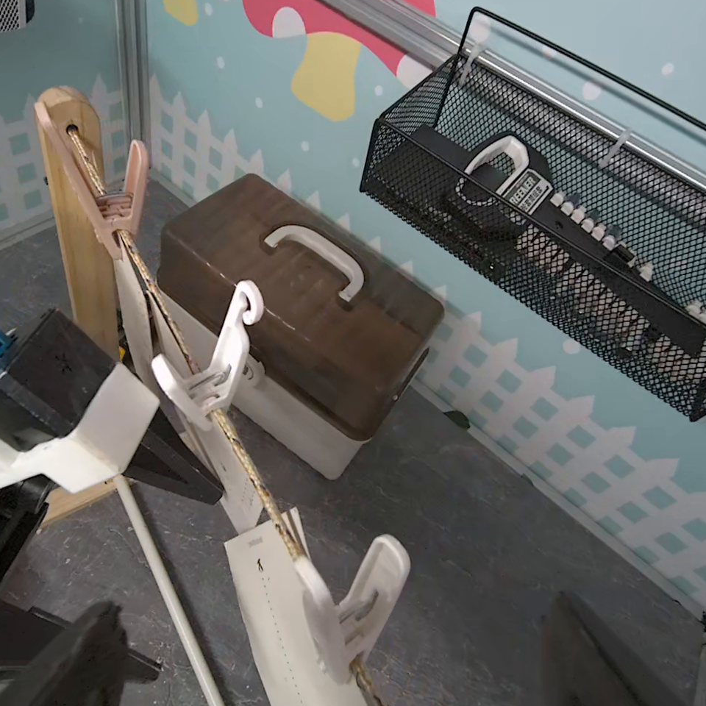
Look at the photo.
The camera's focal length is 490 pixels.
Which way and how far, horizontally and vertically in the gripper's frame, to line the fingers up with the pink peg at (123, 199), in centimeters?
Move the gripper 9.6 cm to the left and 4.7 cm up.
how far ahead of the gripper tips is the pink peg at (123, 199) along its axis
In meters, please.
About 0.174 m, forward only.
